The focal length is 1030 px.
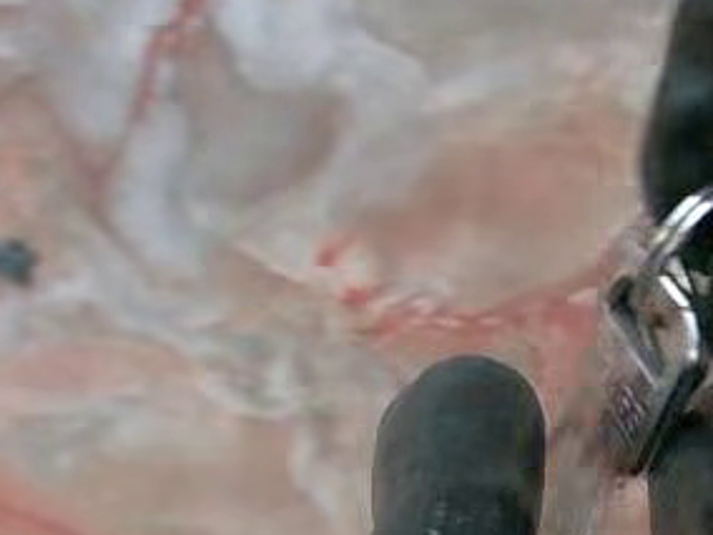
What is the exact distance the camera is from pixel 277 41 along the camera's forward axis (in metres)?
0.415

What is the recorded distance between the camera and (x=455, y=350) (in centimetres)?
47.4

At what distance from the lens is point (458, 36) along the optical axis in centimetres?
43.0

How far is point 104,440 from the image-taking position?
0.448 meters

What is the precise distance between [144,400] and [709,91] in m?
0.396

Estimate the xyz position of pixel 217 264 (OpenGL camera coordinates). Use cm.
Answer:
(-5.6, 0.0, -43.6)

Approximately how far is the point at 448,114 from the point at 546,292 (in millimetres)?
97

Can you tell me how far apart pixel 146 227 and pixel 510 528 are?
367 mm

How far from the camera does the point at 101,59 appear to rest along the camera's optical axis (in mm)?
403

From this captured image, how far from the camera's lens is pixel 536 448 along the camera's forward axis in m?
0.087

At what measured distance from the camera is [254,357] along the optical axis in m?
0.451

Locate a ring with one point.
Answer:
(684, 222)

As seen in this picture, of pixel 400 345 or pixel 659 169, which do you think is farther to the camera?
pixel 400 345

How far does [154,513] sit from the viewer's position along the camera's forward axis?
0.464 meters

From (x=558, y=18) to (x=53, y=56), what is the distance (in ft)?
0.652

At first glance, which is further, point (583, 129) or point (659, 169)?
point (583, 129)

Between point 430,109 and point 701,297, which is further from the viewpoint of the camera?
point 430,109

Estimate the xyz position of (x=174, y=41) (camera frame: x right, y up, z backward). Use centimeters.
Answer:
(-6.6, 8.3, -40.7)
